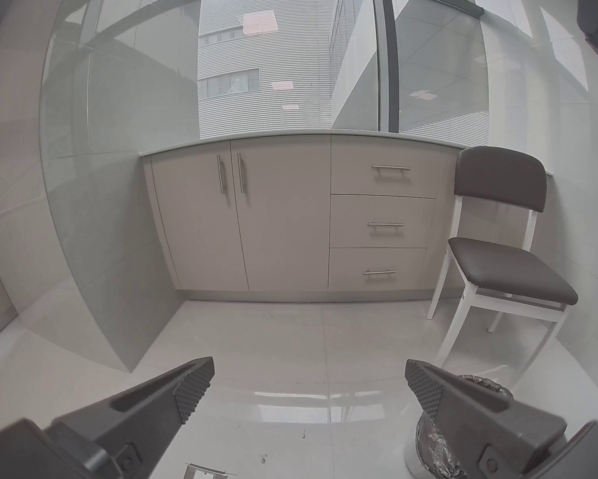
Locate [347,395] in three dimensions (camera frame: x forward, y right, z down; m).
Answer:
(0.550, 0.156, 0.503)

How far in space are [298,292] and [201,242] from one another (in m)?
0.517

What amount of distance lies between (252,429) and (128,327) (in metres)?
0.604

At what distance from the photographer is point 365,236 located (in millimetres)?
843

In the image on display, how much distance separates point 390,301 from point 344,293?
0.884 ft

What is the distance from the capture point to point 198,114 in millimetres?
1186

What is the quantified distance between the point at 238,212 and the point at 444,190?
862mm

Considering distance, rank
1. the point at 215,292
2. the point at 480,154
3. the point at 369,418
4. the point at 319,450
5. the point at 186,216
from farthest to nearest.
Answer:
the point at 215,292 > the point at 186,216 > the point at 480,154 > the point at 369,418 > the point at 319,450

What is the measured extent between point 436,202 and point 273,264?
756 mm

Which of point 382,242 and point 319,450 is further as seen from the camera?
point 382,242

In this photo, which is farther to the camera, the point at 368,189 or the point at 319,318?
the point at 319,318

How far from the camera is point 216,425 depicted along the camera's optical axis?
17.70 inches

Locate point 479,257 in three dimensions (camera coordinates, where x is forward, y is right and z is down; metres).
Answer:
(0.482, 0.528, 0.040)

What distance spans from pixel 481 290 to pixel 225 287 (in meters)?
1.002

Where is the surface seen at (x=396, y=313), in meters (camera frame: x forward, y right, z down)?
(0.919, 0.482, 0.361)

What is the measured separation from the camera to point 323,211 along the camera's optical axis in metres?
0.814

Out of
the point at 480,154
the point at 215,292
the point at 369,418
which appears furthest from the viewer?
the point at 215,292

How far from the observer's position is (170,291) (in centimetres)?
93.6

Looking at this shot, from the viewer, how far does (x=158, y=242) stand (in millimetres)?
873

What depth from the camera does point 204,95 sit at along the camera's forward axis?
44.82 inches

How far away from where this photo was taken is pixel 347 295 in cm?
101.1

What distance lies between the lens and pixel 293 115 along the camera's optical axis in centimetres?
116.8

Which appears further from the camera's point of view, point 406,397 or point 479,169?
point 479,169
